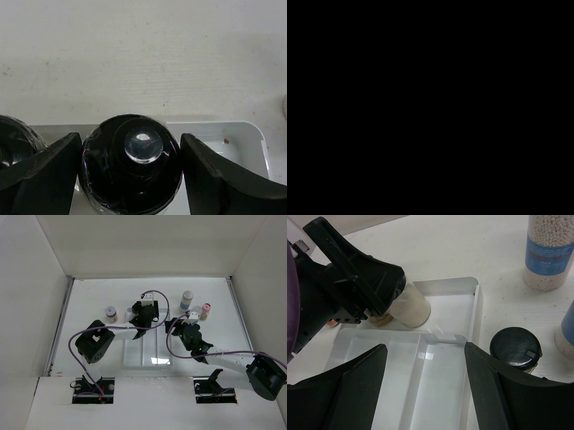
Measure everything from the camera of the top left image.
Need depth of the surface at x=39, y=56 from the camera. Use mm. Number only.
284

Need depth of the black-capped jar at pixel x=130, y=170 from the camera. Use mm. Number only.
113

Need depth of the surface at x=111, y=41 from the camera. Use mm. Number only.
306

